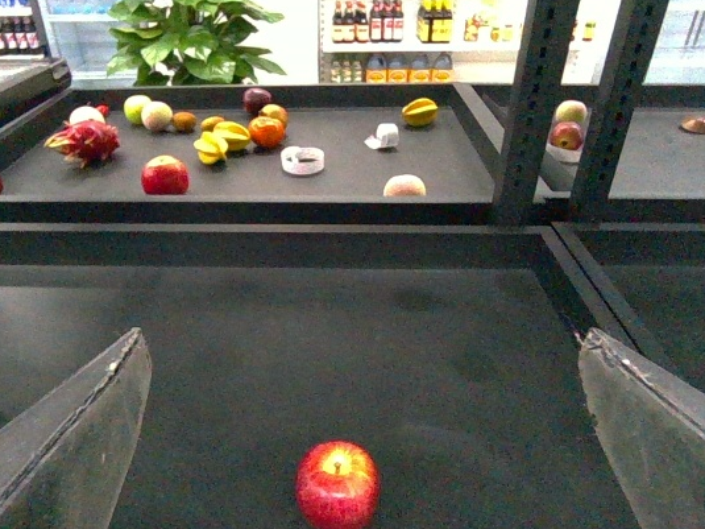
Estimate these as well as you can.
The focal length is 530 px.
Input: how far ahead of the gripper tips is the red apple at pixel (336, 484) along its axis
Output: 20.6 cm from the fingertips.
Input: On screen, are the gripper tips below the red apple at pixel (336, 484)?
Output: No.
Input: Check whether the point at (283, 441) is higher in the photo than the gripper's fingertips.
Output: No.
